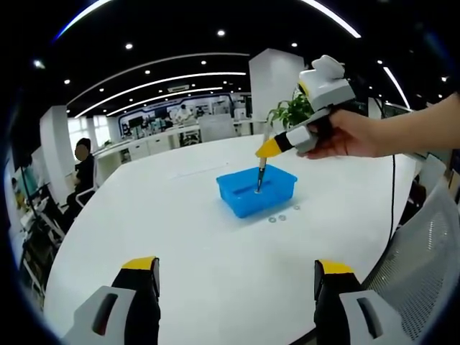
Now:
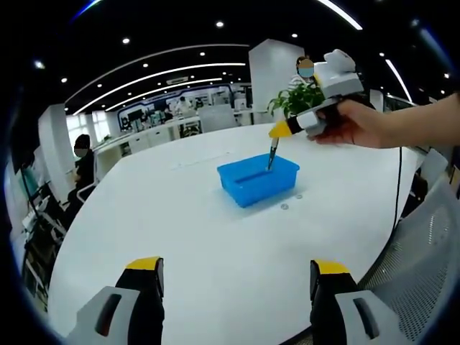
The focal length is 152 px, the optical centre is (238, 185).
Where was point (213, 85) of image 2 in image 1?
[213, 95]
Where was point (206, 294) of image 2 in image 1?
[204, 302]
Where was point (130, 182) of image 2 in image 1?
[129, 189]
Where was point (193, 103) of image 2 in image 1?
[194, 111]
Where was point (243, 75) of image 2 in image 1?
[243, 84]
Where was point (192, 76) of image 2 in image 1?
[193, 84]
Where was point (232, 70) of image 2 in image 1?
[233, 79]
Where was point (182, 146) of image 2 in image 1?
[182, 156]
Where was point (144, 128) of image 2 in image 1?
[144, 135]
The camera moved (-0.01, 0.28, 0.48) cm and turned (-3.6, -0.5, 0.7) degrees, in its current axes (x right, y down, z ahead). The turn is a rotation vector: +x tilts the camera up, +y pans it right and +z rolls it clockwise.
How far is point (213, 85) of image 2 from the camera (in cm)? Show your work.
Match in image 1: (213, 95)
Lens distortion: too large to triangulate
Estimated depth ≈ 416.3 cm
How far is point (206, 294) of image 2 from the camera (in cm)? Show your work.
Match in image 1: (204, 302)
Lens distortion: too large to triangulate
Estimated depth ≈ 16.3 cm
